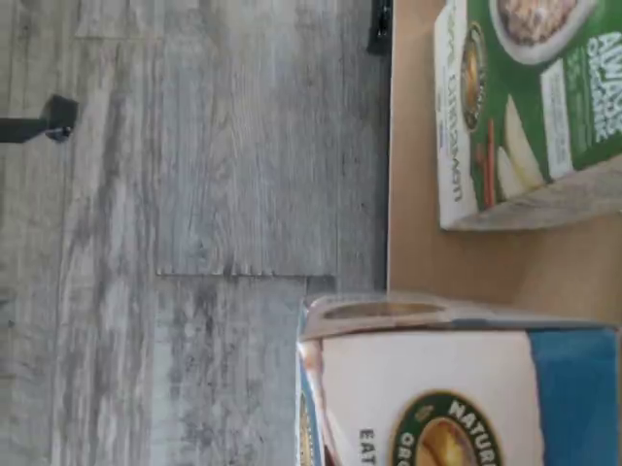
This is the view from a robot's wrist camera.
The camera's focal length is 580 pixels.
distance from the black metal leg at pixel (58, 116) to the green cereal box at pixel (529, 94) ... 355 millimeters.
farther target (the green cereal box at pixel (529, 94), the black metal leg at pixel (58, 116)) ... The black metal leg.
